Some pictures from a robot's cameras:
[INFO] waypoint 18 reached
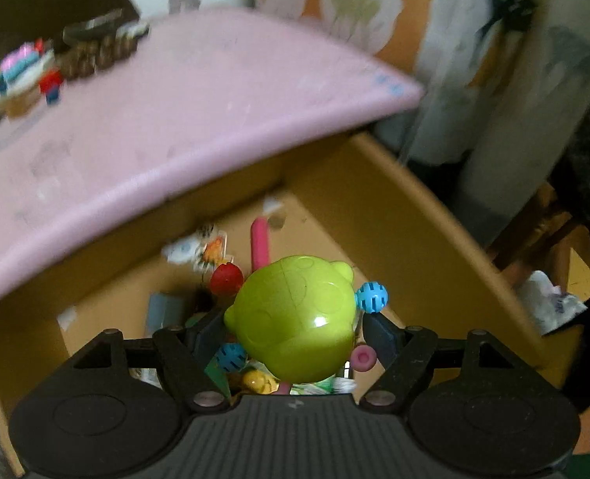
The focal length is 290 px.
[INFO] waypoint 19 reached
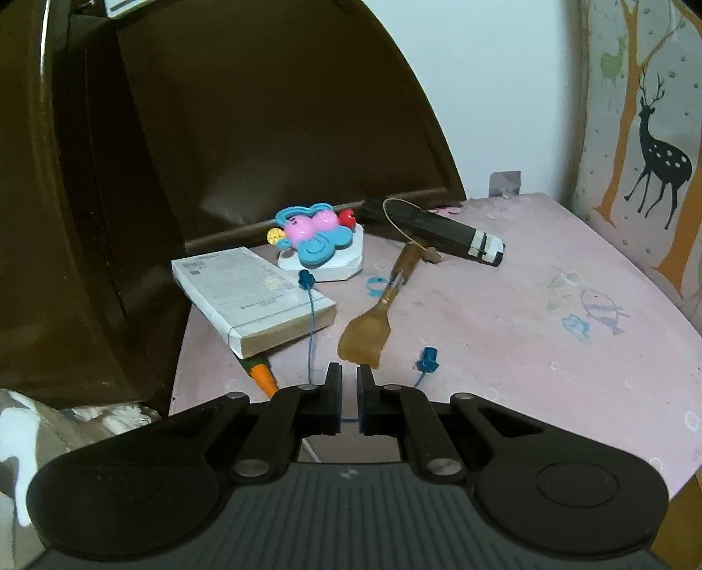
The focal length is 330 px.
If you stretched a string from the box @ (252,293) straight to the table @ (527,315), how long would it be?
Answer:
They're about 0.22 m apart.
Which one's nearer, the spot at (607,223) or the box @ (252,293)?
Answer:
The box @ (252,293) is in front.
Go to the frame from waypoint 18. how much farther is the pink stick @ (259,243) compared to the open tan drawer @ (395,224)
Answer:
The pink stick @ (259,243) sits 0.08 m further back.
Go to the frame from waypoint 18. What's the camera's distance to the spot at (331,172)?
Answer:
0.27 m from the camera.
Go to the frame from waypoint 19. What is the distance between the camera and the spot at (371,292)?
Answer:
Close to 0.28 m.
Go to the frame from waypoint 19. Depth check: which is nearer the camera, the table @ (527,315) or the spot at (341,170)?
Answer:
It looks like the table @ (527,315) is nearer.
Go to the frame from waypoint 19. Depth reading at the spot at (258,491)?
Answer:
Roughly 0.05 m from the viewpoint.
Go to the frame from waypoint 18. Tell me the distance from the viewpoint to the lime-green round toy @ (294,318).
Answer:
Looks like 0.11 m.
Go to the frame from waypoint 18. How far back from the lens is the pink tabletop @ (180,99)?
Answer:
Looks like 0.17 m.
